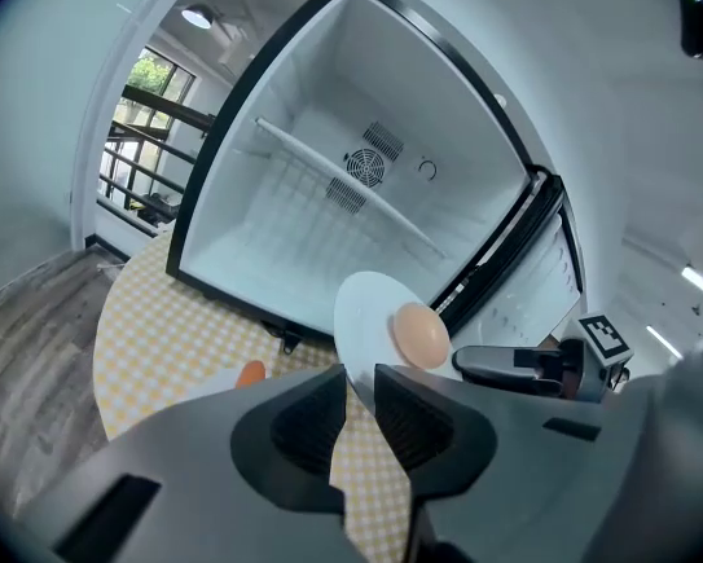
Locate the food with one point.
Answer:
(420, 335)

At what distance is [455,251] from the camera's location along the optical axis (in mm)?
320

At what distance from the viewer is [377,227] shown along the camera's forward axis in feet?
1.52

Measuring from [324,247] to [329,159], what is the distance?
201 millimetres

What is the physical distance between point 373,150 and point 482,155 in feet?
0.71

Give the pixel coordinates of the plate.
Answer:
(365,308)

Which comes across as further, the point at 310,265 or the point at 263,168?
the point at 310,265

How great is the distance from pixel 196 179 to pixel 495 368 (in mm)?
371

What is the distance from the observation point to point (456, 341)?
30.9 centimetres

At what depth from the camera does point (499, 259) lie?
0.859 feet

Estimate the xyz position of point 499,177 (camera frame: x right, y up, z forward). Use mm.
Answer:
(263, 182, 269)

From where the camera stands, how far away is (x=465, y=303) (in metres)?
0.29

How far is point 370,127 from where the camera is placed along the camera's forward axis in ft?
1.11

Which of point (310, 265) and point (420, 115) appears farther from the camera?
point (310, 265)

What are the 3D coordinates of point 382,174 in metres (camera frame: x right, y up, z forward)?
(0.068, 0.237, 0.391)

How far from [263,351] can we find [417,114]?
19.56 inches

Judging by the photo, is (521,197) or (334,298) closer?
(521,197)

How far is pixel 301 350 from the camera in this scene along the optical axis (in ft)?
1.10

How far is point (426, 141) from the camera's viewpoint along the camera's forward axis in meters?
0.35
